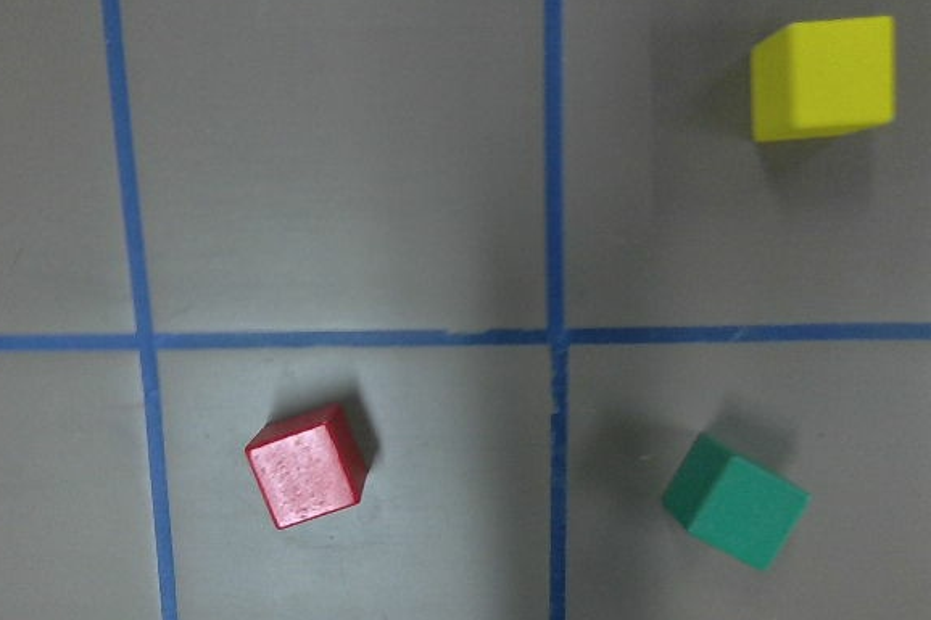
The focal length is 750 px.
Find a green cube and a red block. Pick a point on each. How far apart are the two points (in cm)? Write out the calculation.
Green cube: pixel (732, 504), depth ≈ 39.6 cm
Red block: pixel (306, 461), depth ≈ 39.8 cm
Offset in the image plane ≈ 22.7 cm
Depth offset = 39.8 - 39.6 = 0.2 cm
Distance = sqrt(offset in the image plane^2 + depth offset^2) = sqrt(22.7^2 + 0.2^2) = 22.7 cm
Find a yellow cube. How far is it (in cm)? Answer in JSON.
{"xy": [822, 71], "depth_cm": 36.1}
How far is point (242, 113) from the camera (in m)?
0.41
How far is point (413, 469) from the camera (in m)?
0.45
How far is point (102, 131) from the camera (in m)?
0.42
